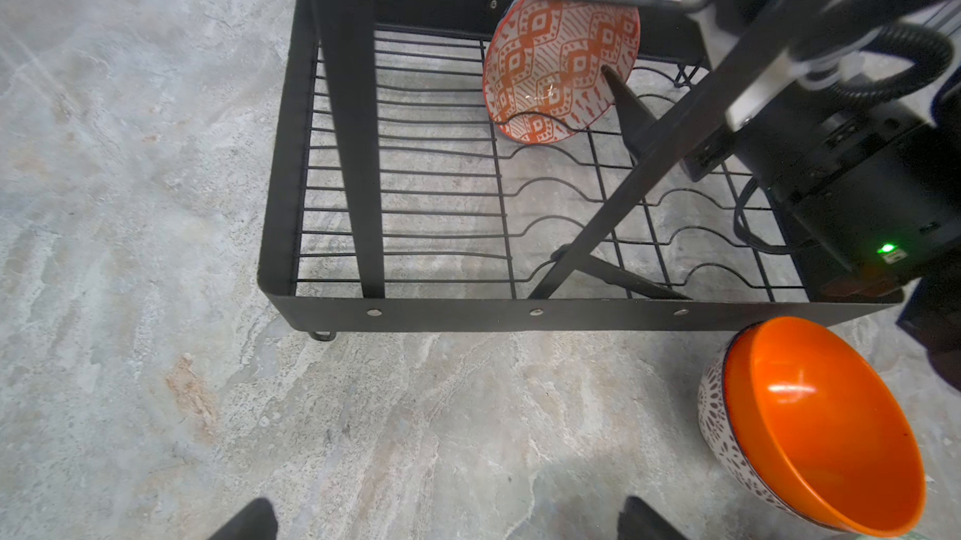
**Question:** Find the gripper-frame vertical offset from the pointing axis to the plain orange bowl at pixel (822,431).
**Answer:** down by 8.1 cm

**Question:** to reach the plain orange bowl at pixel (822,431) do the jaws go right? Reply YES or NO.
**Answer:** YES

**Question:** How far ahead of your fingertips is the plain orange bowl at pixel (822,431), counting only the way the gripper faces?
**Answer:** around 11.1 cm

